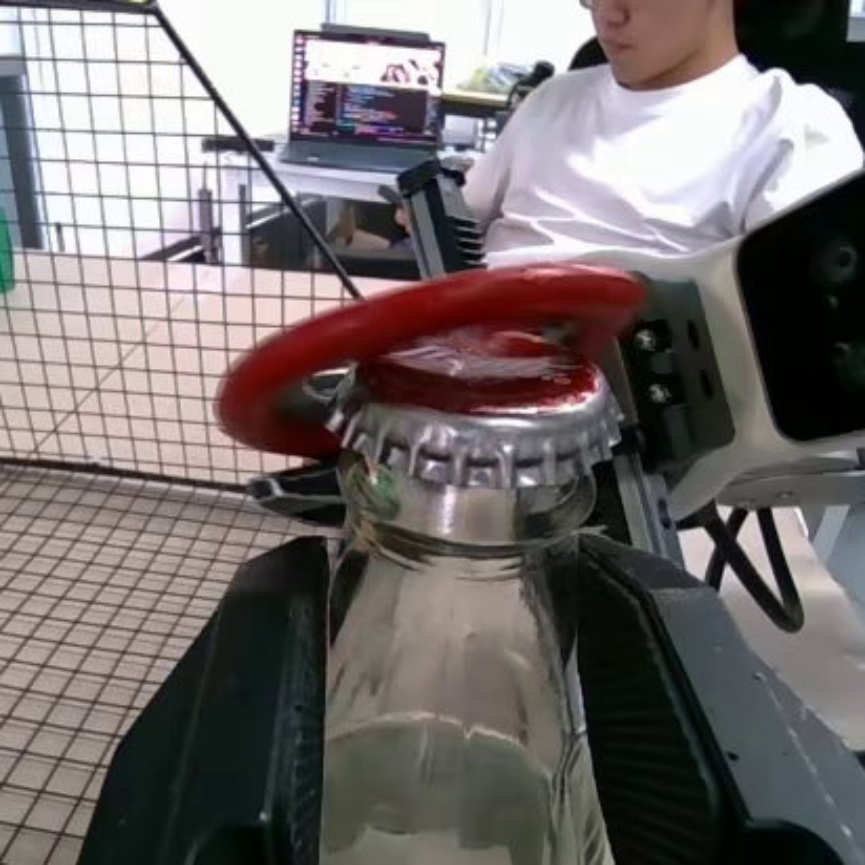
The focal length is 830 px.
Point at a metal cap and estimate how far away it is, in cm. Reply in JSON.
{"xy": [479, 437], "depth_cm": 7.5}
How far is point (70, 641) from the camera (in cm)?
30.7
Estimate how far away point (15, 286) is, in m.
0.702
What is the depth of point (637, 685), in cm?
7.5
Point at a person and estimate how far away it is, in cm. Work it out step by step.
Location: (643, 148)
Edges: (497, 136), (849, 118)
Size in pixels = √((849 − 497)² + (136 − 118)²) = 352 px
True size ≈ 41.7 cm
Distance = focal length × true size ÷ size in pixels = 830 × 41.7 ÷ 352 = 98.3 cm
